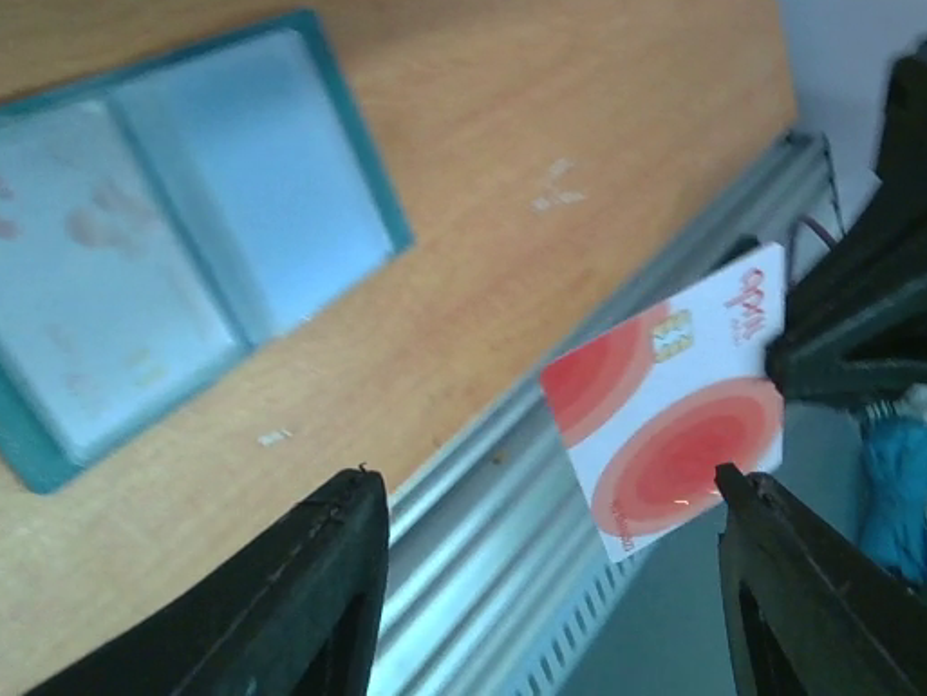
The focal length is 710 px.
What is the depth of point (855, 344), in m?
0.152
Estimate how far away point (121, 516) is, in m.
0.223
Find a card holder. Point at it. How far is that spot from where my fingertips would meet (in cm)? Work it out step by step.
Where the fingertips would meet: pixel (553, 507), depth ~ 9.5 cm
Card holder: pixel (179, 203), depth ~ 22.8 cm
Ahead = object depth - fingertip depth = 22.8 - 9.5 = 13.3 cm
Right of the fingertips ~ -12.0 cm
Down from the fingertips ~ -5.1 cm
Distance = sqrt(ahead**2 + right**2 + down**2) = sqrt(13.3**2 + (-12.0)**2 + (-5.1)**2) = 18.6 cm
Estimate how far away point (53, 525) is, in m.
0.209
